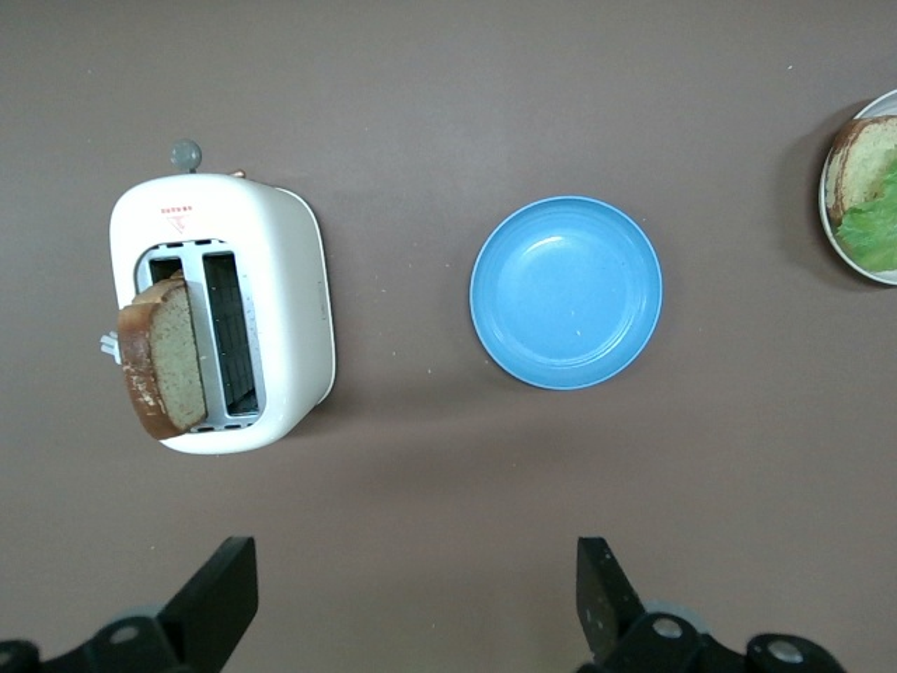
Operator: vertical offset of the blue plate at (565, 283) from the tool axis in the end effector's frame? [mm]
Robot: 88 up
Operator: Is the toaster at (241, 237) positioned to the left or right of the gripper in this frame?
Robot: left
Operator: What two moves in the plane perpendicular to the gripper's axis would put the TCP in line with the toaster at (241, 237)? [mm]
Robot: 151 left / 120 up
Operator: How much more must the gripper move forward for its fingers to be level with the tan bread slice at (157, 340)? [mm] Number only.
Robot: 205
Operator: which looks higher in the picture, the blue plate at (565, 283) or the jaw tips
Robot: The blue plate at (565, 283).
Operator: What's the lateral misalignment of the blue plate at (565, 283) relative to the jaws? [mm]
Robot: 128 right
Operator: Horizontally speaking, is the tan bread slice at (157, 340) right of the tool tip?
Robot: No.
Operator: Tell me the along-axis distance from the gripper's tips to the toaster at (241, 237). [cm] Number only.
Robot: 25.9
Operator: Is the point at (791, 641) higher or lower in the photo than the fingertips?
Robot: Lower.
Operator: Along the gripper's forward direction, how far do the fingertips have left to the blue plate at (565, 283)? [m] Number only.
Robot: 0.419
